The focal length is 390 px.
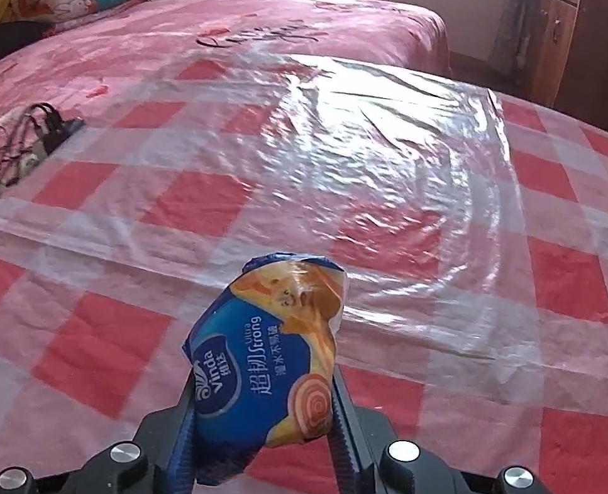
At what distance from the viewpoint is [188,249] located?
0.201 m

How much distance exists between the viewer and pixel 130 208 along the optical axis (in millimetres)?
228

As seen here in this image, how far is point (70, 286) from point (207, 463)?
0.143m

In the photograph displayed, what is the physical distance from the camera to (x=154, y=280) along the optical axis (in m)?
0.185

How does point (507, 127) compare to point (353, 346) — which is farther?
point (507, 127)

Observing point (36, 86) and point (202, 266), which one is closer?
point (202, 266)

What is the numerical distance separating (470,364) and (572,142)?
0.959 feet

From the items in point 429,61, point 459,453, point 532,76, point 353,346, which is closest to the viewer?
point 459,453

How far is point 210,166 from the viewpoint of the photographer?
0.847 feet

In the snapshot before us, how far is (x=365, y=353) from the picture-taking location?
157mm

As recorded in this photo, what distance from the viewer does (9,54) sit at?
1.220 metres

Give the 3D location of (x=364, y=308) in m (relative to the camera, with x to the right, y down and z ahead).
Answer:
(0.028, 0.028, 0.173)

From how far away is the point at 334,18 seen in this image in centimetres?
99.3

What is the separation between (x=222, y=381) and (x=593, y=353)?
18.0 centimetres

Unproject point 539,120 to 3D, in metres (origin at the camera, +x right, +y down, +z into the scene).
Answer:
(0.244, -0.134, 0.331)

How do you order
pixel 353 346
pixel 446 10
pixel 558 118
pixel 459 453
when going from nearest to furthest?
1. pixel 459 453
2. pixel 353 346
3. pixel 558 118
4. pixel 446 10

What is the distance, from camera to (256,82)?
36.9cm

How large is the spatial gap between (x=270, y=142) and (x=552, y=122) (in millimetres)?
296

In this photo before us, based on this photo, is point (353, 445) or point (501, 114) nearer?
point (353, 445)

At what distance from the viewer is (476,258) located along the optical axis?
0.642 feet

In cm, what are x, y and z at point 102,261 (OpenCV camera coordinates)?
(-11.2, 0.6, 19.5)

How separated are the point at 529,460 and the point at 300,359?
4.38 inches

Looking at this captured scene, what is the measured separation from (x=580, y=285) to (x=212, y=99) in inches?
13.10
